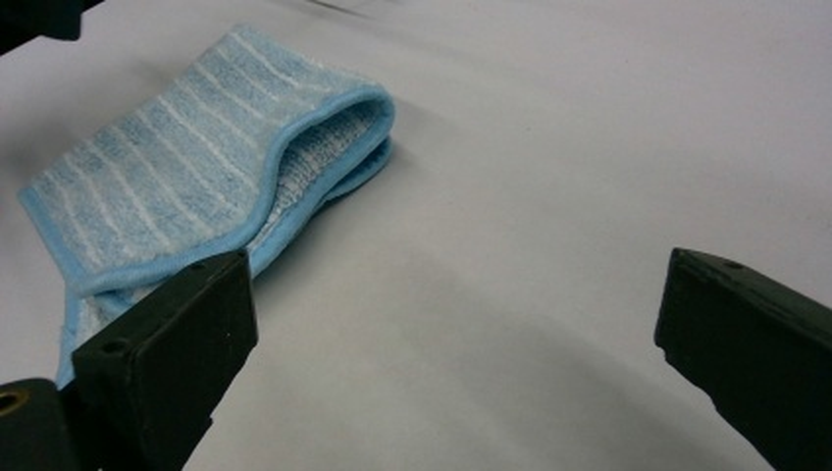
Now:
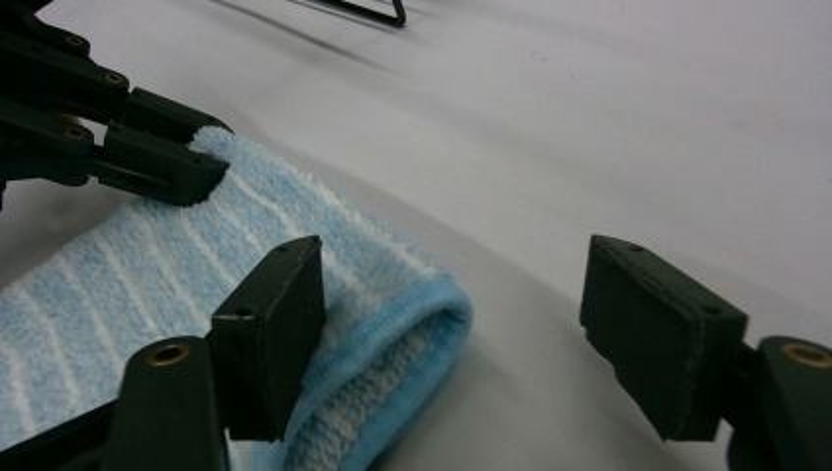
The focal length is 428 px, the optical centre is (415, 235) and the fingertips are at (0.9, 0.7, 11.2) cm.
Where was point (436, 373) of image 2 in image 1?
[370, 145]
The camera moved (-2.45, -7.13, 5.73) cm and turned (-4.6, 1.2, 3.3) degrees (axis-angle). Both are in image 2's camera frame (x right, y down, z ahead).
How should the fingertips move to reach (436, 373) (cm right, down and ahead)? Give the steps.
Same point in image 1: (370, 145)
Lens distortion: small
Corrected for the turn = (370, 145) rotated by (4.6, -1.2, -3.3) degrees = (354, 111)
Disparity in y = 111 - 373 = -262 px
Pixels from centre = 111 - 235 = -124 px
Depth = (focal length * move down - pixels from centre * move ahead) / disparity = (428 * (-7.13) - (-124) * 5.73) / (-262) = (-3051.64 - (-710.52)) / (-262) = -2341.12 / (-262) = 8.9 cm
Right of the camera = (x - centre x) * depth / focal length = (436 - 415) * 8.9 / 428 = 0.4 cm
Down from the camera = (y - centre y) * depth / focal length = (373 - 235) * 8.9 / 428 = 2.9 cm
From the fingertips = (right, down, depth) - fingertips = (0.4, 2.9, 8.9) - (0.9, 0.7, 11.2) = (-0.5, 2.2, -2.3) cm
Between the fingers? maybe
